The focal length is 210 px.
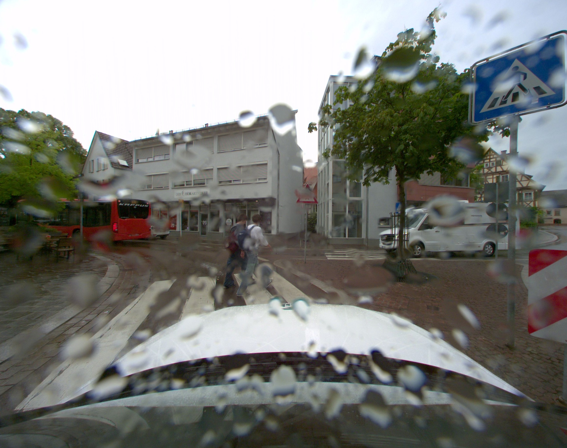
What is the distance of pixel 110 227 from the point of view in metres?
13.0

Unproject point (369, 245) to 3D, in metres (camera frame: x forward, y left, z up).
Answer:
(15.02, -5.81, -1.62)

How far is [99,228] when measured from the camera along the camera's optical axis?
1338 centimetres

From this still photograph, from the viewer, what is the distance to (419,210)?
35.2 feet

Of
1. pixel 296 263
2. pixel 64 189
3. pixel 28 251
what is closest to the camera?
pixel 296 263

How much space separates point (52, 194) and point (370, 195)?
18502 millimetres

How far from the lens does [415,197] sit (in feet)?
51.9

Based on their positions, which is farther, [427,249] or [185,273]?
[185,273]

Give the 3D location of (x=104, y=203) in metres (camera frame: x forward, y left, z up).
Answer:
(13.26, 11.48, 1.16)

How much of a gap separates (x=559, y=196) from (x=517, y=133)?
11687 centimetres

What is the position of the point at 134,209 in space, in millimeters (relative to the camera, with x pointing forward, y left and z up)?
(13860, 10015, 868)

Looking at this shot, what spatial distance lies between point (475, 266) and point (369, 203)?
1405cm

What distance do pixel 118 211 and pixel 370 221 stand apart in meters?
16.4

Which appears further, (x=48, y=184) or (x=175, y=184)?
(x=175, y=184)

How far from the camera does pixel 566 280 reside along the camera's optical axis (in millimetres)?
5694

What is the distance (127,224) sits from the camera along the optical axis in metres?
13.4

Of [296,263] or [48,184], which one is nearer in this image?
[296,263]

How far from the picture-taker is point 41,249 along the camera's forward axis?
999cm

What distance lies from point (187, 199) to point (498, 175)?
43989 mm

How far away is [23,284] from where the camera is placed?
4828 mm

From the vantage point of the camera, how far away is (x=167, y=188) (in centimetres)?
1954

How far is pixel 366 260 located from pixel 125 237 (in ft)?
46.4

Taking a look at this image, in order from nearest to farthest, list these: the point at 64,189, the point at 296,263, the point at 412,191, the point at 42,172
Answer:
the point at 296,263, the point at 42,172, the point at 64,189, the point at 412,191
